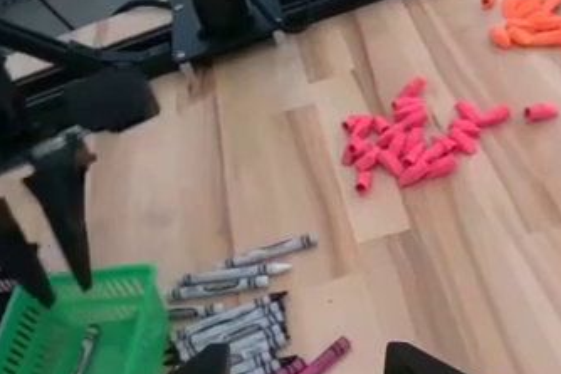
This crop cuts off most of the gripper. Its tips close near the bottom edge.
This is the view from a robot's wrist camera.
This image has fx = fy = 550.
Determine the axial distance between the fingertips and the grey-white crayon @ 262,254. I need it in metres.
0.300 m forward.
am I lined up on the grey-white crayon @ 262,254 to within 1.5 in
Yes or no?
no
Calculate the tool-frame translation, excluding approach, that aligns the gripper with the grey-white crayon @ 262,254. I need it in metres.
0.009 m left and 0.081 m down.
